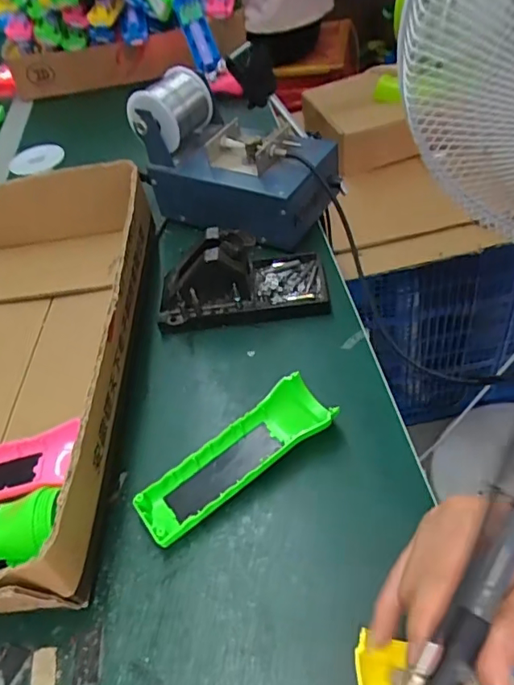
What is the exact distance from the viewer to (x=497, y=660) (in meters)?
0.21

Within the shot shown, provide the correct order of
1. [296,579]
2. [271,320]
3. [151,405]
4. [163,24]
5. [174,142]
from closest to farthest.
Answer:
[296,579]
[151,405]
[271,320]
[174,142]
[163,24]

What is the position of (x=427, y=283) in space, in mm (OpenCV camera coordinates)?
(294, -102, 909)

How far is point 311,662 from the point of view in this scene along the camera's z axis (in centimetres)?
30.1

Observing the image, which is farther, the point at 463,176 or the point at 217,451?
the point at 463,176

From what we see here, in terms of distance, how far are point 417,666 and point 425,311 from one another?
82.0 cm

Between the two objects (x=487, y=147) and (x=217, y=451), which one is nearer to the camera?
(x=217, y=451)

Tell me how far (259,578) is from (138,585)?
80mm

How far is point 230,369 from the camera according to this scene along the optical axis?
46.5 cm

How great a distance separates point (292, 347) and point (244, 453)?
0.378 feet

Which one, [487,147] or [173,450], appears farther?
[487,147]

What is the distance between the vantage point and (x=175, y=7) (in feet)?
2.84

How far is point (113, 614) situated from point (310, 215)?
0.42m

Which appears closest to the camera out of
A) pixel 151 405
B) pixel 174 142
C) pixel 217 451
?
pixel 217 451

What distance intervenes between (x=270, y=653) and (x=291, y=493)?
101mm

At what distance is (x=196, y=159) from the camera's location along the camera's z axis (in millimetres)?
570

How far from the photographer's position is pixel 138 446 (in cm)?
41.9

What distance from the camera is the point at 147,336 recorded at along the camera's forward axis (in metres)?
0.50

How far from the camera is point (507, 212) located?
577 mm

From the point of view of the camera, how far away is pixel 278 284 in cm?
50.9

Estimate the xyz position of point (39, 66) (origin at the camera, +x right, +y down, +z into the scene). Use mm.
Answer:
(-378, -479, 915)

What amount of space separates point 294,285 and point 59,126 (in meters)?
0.53

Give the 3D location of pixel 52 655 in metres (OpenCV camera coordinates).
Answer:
(-0.124, 0.191, 0.321)
